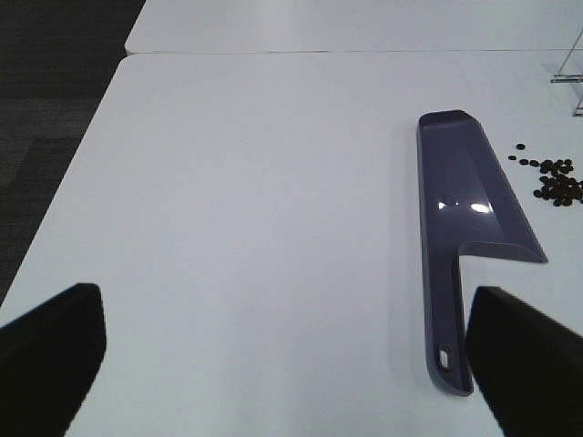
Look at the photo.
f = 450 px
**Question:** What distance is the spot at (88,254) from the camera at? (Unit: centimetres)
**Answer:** 44.0

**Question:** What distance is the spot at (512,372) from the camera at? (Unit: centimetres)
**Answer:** 10.2

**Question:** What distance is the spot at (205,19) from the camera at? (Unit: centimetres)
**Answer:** 75.5

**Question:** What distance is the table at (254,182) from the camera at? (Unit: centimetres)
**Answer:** 50.3

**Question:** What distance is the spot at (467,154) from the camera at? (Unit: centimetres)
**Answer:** 50.6

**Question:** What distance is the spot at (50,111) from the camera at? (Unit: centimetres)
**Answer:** 186.4

